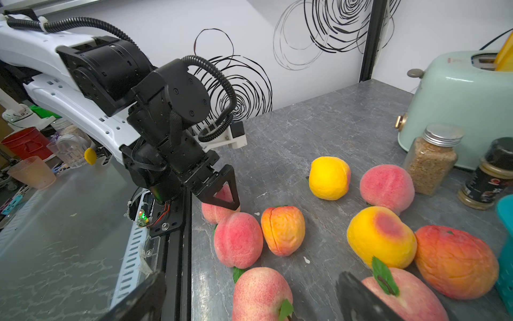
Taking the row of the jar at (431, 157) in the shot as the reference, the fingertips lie below it.
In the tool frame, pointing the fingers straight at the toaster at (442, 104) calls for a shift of 12.6 in to the right and 1.2 in up.
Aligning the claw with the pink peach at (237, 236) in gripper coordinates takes 0.8 in to the left and 4.7 in down.
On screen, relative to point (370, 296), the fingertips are higher.
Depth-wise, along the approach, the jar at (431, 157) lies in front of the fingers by 7.5 in.
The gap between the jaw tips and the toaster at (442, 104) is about 16.1 in.
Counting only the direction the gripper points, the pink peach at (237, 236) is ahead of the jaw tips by 4.8 in.
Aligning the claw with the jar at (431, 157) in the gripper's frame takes 11.0 in to the right and 1.3 in down.
